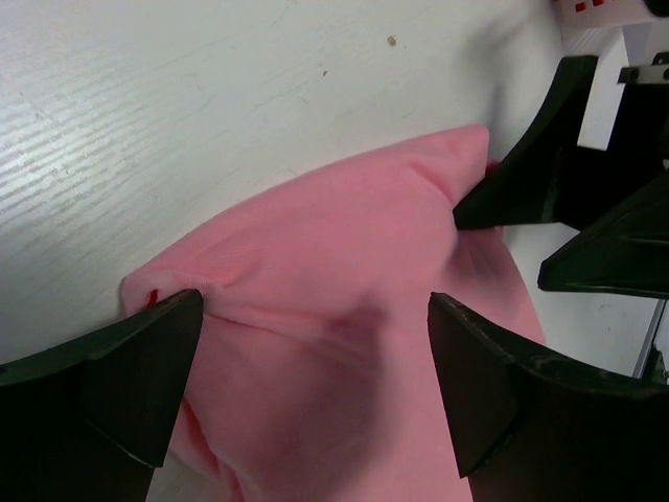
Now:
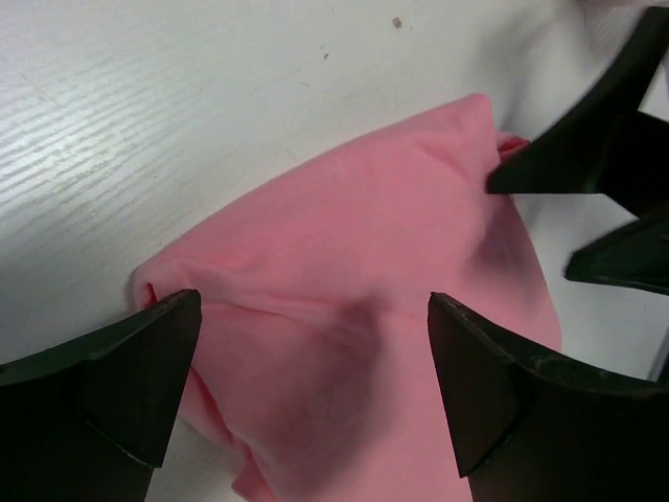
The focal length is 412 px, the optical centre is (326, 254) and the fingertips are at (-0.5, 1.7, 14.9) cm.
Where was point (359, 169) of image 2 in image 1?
[355, 185]
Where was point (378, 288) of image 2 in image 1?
[371, 301]
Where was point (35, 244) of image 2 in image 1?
[30, 269]
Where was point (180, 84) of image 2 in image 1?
[181, 101]
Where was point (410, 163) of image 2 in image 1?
[408, 181]
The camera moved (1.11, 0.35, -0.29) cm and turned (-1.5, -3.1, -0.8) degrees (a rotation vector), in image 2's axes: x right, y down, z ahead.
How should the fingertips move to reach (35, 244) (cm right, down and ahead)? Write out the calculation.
In image 1: (30, 269)
Lens distortion: small
Corrected for the turn = (30, 269) rotated by (1.5, 3.1, 0.8) degrees = (63, 254)
Shift in x = 63 - 35 = 28 px
Pixels from centre = 63 - 326 = -263 px
Depth = (focal length * move right - pixels from centre * move ahead) / shift = (412 * 1.11 - (-263) * (-0.29)) / 28 = (457.32 - 76.27) / 28 = 381.05 / 28 = 13.6 cm
Right of the camera ~ -9.8 cm
Down from the camera ~ -0.4 cm
Offset = (right, down, depth) - fingertips = (-9.8, -0.4, 13.6) - (-0.5, 1.7, 14.9) = (-9.3, -2.1, -1.3) cm
Between the fingers? no
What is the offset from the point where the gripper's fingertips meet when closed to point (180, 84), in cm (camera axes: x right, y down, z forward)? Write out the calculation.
In image 1: (181, 101)
Lens distortion: small
Corrected for the turn = (181, 101) rotated by (1.5, 3.1, 0.8) degrees = (206, 90)
Shift in x = 206 - 180 = 26 px
Pixels from centre = 206 - 326 = -120 px
Depth = (focal length * move right - pixels from centre * move ahead) / shift = (412 * 1.11 - (-120) * (-0.29)) / 26 = (457.32 - 34.8) / 26 = 422.52 / 26 = 16.3 cm
Right of the camera = (x - centre x) * depth / focal length = (180 - 326) * 16.3 / 412 = -5.8 cm
Down from the camera = (y - centre y) * depth / focal length = (84 - 254) * 16.3 / 412 = -6.7 cm
Offset = (right, down, depth) - fingertips = (-5.8, -6.7, 16.3) - (-0.5, 1.7, 14.9) = (-5.3, -8.4, 1.4) cm
Between the fingers? no
